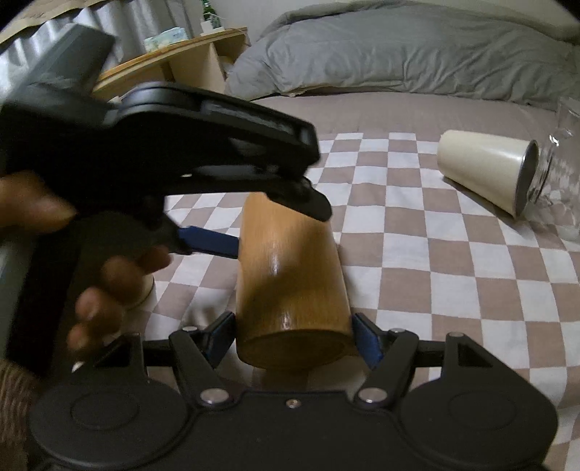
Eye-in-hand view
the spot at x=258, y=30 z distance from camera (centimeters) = 98.5
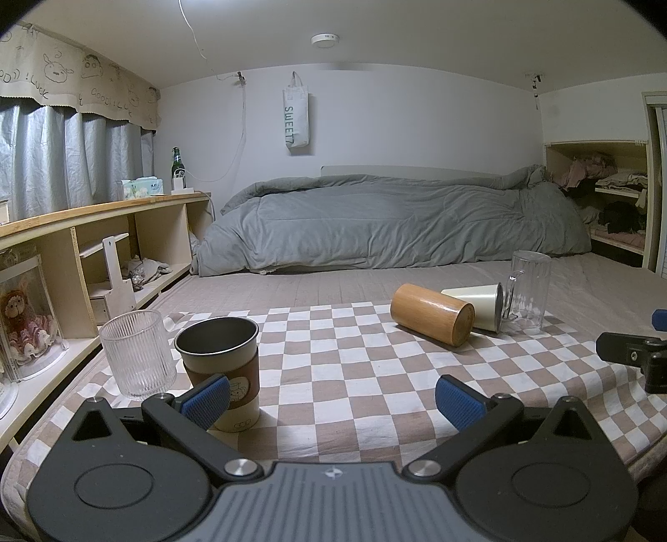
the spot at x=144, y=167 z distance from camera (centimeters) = 123.6
